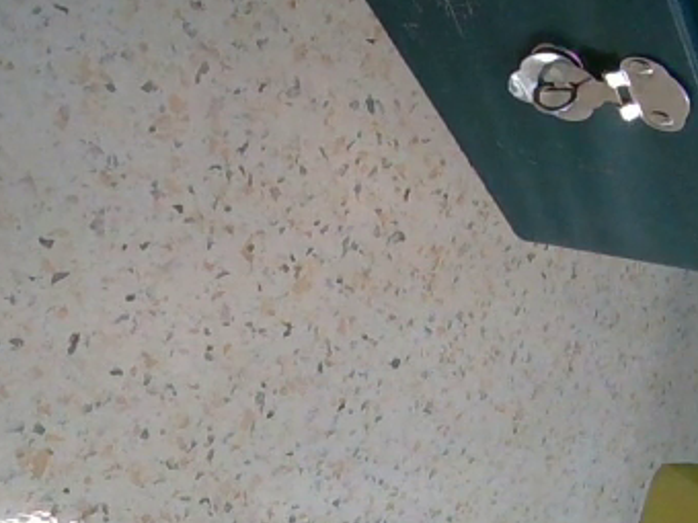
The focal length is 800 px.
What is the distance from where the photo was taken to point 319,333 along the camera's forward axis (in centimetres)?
20.7

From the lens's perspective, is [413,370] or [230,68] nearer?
[230,68]

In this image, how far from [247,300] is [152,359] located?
2.8cm

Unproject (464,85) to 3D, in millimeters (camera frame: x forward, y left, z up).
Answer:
(209, -29, 46)

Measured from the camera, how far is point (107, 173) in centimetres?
15.3

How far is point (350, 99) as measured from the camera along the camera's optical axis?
0.200m

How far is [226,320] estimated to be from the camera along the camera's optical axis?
184 mm

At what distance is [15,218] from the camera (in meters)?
0.141

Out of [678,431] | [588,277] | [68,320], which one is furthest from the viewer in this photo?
[678,431]

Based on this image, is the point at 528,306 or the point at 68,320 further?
the point at 528,306

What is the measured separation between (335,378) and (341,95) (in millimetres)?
74

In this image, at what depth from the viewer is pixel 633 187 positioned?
0.687 ft

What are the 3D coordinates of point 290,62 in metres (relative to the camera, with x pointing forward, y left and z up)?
(0.183, 0.014, 0.046)

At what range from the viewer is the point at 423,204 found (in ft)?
0.755

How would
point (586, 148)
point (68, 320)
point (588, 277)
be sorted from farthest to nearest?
point (588, 277) > point (586, 148) > point (68, 320)

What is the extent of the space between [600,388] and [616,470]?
0.047m

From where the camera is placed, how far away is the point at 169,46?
0.519 feet

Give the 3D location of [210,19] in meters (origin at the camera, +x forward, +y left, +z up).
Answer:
(0.165, 0.029, 0.051)

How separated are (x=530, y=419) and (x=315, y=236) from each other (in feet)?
0.442

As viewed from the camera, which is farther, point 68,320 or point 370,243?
point 370,243

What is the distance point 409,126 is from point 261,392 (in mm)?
82

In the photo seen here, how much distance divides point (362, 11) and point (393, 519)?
5.81 inches

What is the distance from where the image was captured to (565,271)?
11.68 inches
